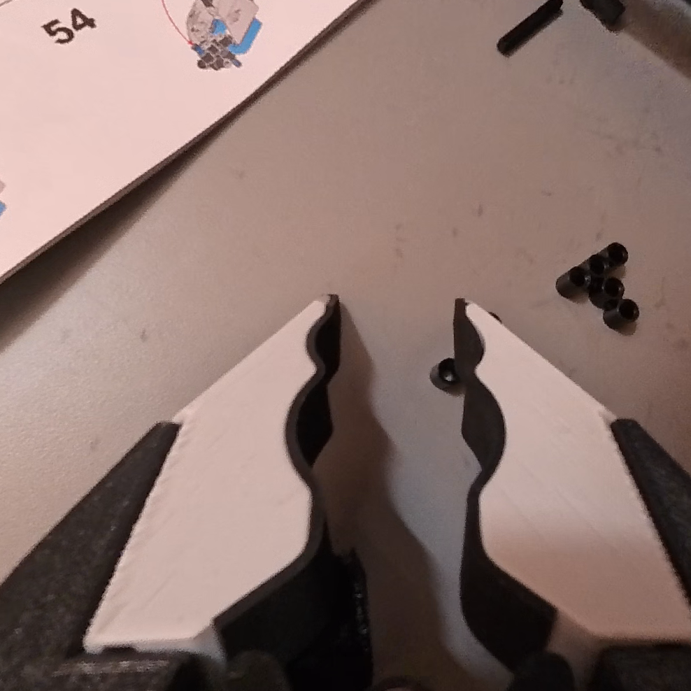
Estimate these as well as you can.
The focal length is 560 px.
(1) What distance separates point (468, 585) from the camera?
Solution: About 7.7cm
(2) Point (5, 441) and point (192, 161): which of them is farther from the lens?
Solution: Point (192, 161)
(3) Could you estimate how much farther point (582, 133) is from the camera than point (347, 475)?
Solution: About 3.3cm
